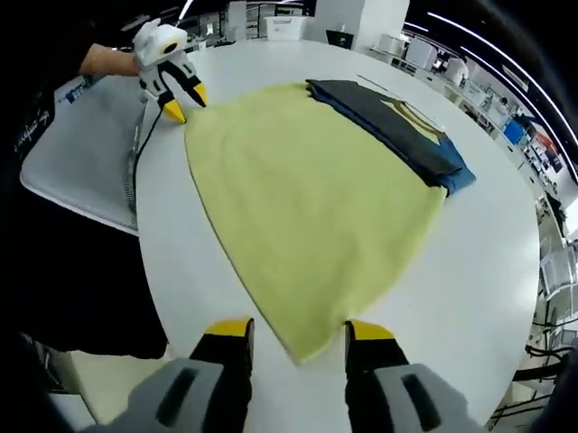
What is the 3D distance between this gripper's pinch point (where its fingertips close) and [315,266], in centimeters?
3.1

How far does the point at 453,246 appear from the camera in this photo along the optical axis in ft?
0.50

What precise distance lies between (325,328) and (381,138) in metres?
0.24

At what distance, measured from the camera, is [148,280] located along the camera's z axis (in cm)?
12.1

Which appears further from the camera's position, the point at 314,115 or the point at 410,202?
the point at 314,115

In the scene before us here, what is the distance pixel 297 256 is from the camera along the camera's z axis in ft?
0.46

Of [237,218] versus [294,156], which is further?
[294,156]

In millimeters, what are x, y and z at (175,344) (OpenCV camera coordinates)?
(-90, 83, 101)

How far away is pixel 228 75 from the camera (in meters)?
0.34

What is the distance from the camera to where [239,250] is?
0.454 feet

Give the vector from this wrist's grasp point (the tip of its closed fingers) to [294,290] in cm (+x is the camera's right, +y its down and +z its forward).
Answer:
(-1.3, -1.5, 0.0)

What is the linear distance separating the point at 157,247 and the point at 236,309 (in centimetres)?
9.1

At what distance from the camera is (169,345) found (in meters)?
0.11

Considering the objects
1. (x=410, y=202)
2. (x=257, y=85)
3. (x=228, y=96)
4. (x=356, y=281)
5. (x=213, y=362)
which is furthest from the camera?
(x=257, y=85)

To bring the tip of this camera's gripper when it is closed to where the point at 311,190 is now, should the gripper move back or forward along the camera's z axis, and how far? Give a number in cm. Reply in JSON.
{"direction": "forward", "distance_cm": 4.0}

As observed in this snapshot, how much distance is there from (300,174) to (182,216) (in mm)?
117

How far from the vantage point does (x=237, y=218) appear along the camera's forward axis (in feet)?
0.49

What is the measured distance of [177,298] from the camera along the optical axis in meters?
0.12

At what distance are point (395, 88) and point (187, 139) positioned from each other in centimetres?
55.0

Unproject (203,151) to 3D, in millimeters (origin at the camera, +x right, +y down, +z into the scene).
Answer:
(-109, -94, 188)

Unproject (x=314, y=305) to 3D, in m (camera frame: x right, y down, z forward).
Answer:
(0.012, 0.051, 0.123)

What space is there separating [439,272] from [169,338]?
23.6 cm

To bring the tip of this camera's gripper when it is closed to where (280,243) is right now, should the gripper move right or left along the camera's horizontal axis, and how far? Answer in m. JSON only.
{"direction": "left", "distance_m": 0.024}

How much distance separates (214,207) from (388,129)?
0.851 feet

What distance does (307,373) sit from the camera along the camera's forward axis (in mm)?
101

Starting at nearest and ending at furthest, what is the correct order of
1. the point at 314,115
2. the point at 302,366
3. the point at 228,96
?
the point at 302,366, the point at 314,115, the point at 228,96

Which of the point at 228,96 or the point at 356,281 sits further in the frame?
the point at 228,96
